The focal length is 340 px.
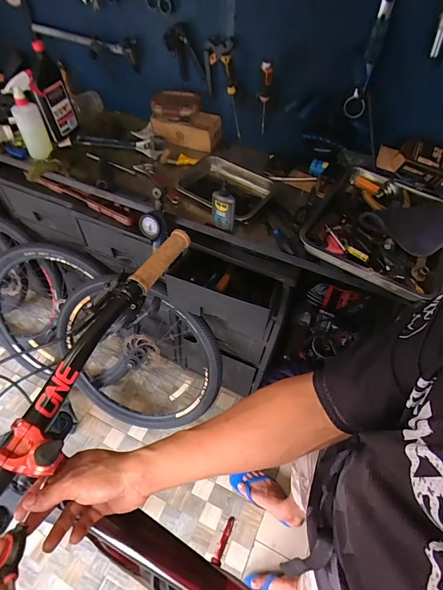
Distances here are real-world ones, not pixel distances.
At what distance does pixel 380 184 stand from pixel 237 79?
491 millimetres

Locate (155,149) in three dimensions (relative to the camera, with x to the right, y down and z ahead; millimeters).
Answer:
(-208, -458, 1075)

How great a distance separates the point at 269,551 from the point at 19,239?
146.2 centimetres

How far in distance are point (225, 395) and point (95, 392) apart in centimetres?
54.0

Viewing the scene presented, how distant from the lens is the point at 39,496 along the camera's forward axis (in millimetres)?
390

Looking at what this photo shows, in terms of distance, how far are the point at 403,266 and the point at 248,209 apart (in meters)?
0.683

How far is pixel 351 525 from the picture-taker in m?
0.369

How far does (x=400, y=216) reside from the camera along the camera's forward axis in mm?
778

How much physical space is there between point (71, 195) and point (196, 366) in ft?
2.845

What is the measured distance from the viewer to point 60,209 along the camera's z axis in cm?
114.8

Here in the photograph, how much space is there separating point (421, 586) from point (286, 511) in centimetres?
104.8

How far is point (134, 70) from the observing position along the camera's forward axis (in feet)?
3.581

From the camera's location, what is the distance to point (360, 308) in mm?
1493

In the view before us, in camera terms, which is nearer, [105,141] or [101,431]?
[105,141]

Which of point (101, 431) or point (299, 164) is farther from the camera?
point (101, 431)

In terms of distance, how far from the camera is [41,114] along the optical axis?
104.3 cm

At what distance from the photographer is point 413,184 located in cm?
90.7

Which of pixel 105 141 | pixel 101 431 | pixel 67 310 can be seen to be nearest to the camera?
pixel 105 141

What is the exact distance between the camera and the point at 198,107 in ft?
3.301

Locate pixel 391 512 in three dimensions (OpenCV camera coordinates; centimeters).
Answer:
(14.7, 18.8, 29.6)

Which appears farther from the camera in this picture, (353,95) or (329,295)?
(329,295)

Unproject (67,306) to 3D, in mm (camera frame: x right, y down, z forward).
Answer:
(-551, 41, 1224)

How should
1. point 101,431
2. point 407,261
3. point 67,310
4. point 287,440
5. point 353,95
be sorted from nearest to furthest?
point 287,440 < point 407,261 < point 353,95 < point 67,310 < point 101,431
